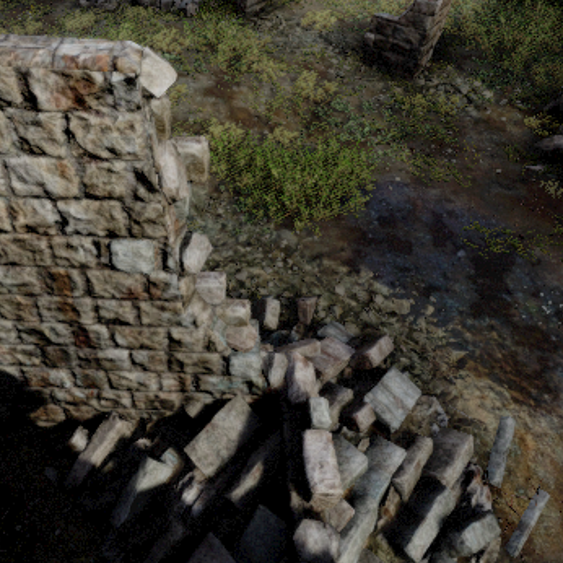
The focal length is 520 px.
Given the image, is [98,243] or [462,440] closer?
[98,243]

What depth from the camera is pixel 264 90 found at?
35.7 feet

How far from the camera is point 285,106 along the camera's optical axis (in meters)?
10.8

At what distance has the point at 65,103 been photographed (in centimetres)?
338

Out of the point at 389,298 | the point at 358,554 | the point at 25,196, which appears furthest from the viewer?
the point at 389,298

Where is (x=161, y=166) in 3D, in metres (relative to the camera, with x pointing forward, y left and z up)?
(3.97, 0.96, 0.92)

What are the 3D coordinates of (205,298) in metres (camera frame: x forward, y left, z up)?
(5.51, 0.82, -0.15)

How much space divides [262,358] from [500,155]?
7.22 meters

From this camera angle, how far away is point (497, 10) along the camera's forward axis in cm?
1354

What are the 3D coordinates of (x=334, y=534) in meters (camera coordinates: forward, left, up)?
(5.45, -0.43, -2.31)

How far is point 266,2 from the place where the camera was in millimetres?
13352

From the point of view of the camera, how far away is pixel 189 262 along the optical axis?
4770 mm

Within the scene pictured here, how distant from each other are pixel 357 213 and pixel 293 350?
139 inches

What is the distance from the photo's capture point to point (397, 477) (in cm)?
629

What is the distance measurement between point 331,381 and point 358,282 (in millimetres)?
2127

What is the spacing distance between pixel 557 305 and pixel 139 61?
299 inches

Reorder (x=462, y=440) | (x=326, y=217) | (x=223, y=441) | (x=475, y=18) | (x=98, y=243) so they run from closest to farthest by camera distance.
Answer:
(x=98, y=243) → (x=223, y=441) → (x=462, y=440) → (x=326, y=217) → (x=475, y=18)

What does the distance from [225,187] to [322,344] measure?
12.1ft

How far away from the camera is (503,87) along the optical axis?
11.8m

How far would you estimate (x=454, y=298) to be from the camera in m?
8.61

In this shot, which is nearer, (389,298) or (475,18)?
(389,298)

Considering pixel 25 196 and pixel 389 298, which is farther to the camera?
pixel 389 298

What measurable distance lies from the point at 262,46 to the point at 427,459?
30.7 feet
